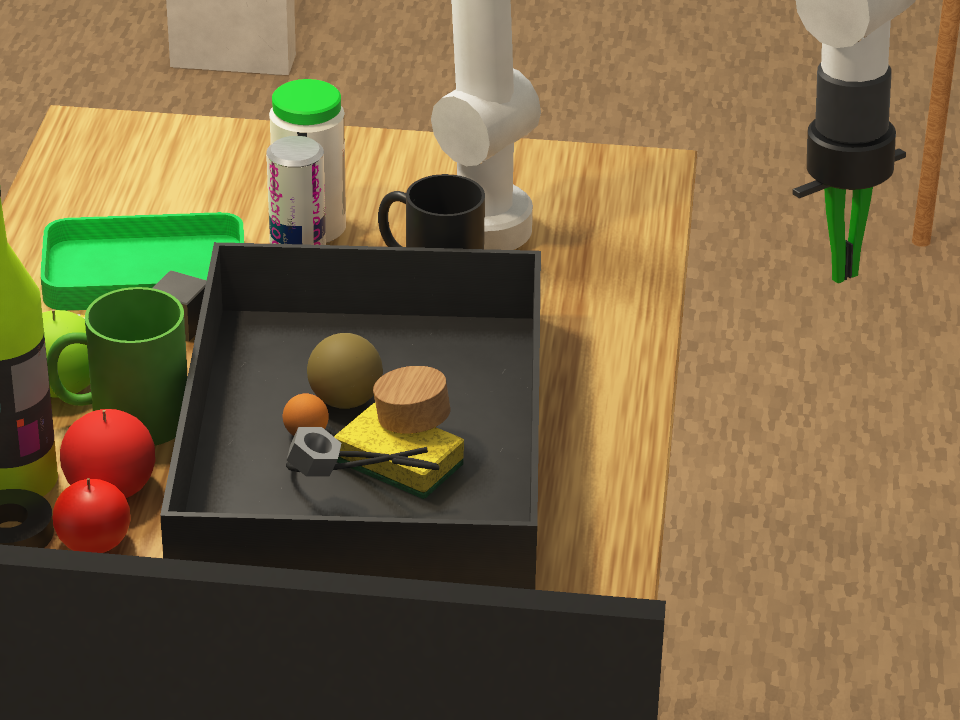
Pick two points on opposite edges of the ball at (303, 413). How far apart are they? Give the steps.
Physical size ≈ 3.8 cm
Opposite edges: (283, 418), (326, 408)
Apparent size = √((326 − 283)² + (418 − 408)²) = 44 px
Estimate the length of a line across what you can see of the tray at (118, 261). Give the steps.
Physical size ≈ 16.1 cm
Opposite edges: (41, 265), (210, 258)
Apparent size = √((210 − 41)² + (265 − 258)²) = 169 px
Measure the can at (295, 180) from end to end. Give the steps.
Physical size ≈ 10.0 cm
Opposite edges: (294, 136), (297, 243)
Apparent size = √((297 − 294)² + (243 − 136)²) = 107 px
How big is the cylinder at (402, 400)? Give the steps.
Physical size ≈ 6.1 cm
Opposite edges: (376, 405), (447, 393)
Apparent size = √((447 − 376)² + (405 − 393)²) = 72 px
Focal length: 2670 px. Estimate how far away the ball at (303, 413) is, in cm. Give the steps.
Depth = focal length × physical size ÷ apparent size = 2670 × 3.8 ÷ 44 = 230.6 cm
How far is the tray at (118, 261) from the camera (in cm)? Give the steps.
Depth = focal length × physical size ÷ apparent size = 2670 × 16.1 ÷ 169 = 254.4 cm
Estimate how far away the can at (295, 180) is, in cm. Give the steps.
Depth = focal length × physical size ÷ apparent size = 2670 × 10.0 ÷ 107 = 249.5 cm
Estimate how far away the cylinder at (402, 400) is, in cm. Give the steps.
Depth = focal length × physical size ÷ apparent size = 2670 × 6.1 ÷ 72 = 226.2 cm
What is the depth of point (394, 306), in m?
2.48
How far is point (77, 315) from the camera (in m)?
2.36
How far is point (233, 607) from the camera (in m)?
1.79
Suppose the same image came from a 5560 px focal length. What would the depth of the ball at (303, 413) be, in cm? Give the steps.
Depth = focal length × physical size ÷ apparent size = 5560 × 3.8 ÷ 44 = 480.2 cm
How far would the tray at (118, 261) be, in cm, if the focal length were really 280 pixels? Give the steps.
Depth = focal length × physical size ÷ apparent size = 280 × 16.1 ÷ 169 = 26.7 cm
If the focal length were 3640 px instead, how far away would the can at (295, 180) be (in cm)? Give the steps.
Depth = focal length × physical size ÷ apparent size = 3640 × 10.0 ÷ 107 = 340.2 cm
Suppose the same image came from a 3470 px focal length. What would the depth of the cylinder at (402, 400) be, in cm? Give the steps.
Depth = focal length × physical size ÷ apparent size = 3470 × 6.1 ÷ 72 = 294.0 cm
